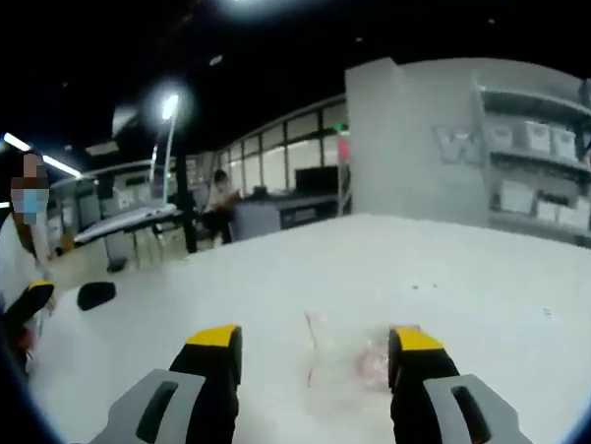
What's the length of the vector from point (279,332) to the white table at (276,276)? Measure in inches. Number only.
6.0

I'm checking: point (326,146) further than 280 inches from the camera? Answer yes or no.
no

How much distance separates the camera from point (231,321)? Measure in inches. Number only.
9.1

